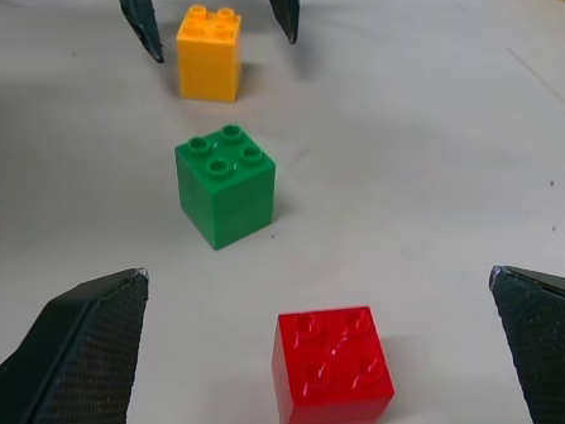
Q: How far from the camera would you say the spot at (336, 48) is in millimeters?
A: 318
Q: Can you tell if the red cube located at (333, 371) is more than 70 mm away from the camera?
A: Yep
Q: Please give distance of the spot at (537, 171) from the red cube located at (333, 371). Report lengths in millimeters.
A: 183
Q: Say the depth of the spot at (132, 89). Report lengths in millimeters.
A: 275
